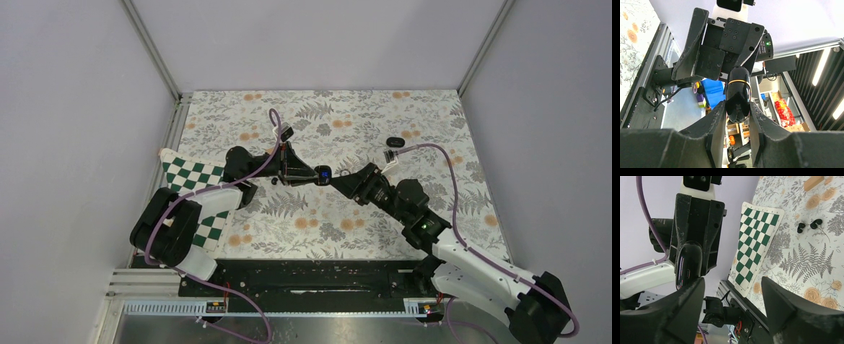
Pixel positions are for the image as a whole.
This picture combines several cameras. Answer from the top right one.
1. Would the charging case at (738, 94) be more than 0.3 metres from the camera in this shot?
No.
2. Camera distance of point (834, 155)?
2.9 centimetres.
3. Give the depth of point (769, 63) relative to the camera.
102.7 centimetres.
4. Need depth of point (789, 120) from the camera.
388.9 centimetres.
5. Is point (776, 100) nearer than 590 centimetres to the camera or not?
Yes.
